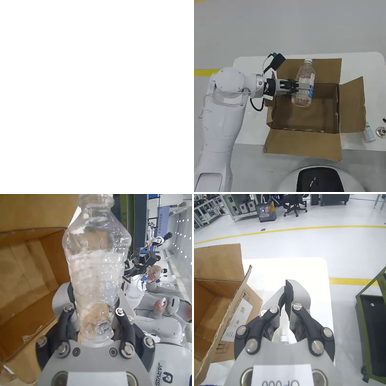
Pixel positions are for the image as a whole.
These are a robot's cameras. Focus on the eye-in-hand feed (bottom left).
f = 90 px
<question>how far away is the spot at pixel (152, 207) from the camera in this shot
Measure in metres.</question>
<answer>The depth is 3.266 m.</answer>
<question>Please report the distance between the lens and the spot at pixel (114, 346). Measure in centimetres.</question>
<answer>About 6.1 cm.</answer>
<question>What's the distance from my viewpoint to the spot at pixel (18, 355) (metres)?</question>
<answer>Its depth is about 0.183 m.</answer>
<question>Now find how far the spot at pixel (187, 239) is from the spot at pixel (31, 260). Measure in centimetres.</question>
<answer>It comes to 738.1 cm.</answer>
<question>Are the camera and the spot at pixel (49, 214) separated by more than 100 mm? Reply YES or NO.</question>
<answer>YES.</answer>
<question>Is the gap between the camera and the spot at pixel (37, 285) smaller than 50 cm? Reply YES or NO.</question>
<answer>YES.</answer>
